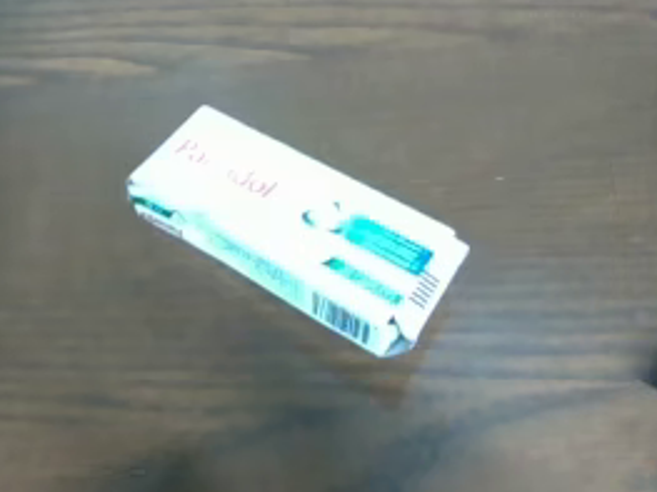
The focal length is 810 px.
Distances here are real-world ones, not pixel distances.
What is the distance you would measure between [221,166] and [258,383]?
89 mm

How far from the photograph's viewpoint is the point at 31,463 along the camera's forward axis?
0.912ft

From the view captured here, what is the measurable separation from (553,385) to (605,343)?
0.028 metres

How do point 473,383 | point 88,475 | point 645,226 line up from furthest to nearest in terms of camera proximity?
point 645,226 → point 473,383 → point 88,475

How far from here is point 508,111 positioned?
1.243 feet

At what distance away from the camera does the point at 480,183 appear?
1.168ft

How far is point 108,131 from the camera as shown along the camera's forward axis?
36.6cm

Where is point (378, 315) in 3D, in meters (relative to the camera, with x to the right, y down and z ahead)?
(0.016, 0.025, 0.291)

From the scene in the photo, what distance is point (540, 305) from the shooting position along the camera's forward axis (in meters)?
0.325

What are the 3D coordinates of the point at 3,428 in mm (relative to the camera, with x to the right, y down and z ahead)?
(-120, 67, 284)

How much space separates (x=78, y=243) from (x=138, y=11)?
144 mm

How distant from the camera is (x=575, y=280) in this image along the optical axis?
1.087ft

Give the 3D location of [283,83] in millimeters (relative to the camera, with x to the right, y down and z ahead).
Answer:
(-23, -76, 385)

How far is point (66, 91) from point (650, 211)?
0.868 ft

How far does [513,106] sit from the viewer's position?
1.249 ft

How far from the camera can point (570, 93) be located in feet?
1.265

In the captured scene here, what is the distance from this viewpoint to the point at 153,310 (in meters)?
0.315

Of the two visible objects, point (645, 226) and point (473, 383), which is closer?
point (473, 383)

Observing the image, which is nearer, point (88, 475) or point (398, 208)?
point (88, 475)

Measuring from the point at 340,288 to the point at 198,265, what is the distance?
6.5 cm

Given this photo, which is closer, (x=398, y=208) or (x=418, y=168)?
(x=398, y=208)

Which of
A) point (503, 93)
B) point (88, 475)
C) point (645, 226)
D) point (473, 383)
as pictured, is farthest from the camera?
point (503, 93)
